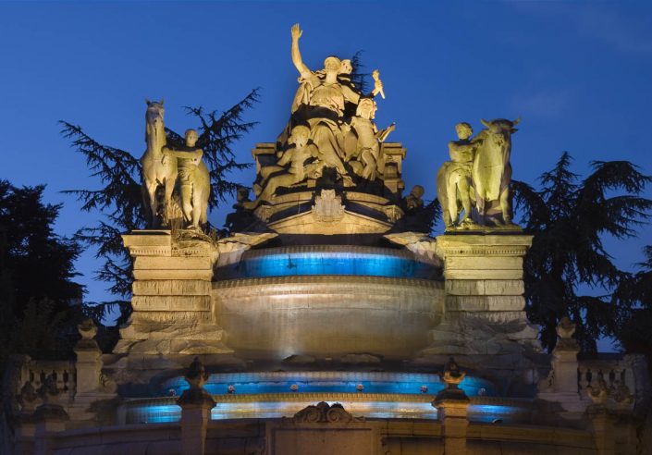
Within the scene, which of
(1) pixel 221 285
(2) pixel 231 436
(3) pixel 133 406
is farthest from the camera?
(1) pixel 221 285

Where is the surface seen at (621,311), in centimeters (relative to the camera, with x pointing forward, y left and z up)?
(4547, -993, -282)

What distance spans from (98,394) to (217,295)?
511 cm

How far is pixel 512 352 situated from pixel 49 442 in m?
11.8

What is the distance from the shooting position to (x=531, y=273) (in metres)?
46.6

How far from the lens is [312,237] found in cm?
3472

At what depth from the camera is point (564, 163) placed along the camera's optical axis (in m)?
49.2

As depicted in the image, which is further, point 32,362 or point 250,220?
point 250,220

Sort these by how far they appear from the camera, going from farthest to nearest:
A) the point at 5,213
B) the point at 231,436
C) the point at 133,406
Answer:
the point at 5,213 → the point at 133,406 → the point at 231,436

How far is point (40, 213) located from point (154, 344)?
63.3 feet

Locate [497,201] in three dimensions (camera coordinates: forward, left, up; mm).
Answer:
(33750, -4276, 659)

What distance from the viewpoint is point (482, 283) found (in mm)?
32719

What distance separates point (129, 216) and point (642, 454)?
27.5m

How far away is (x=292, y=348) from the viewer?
1230 inches

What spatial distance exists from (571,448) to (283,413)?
5.60 metres

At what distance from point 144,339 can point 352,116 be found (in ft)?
36.2

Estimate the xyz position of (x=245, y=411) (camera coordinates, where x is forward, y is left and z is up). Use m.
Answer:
(26.22, 1.56, -3.56)

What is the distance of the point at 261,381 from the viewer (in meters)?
27.6

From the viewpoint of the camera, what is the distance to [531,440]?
23.9 meters

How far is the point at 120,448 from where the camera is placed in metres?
23.2

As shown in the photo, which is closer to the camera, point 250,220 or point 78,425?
point 78,425

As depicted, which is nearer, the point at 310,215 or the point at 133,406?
the point at 133,406

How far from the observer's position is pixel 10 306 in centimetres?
3850
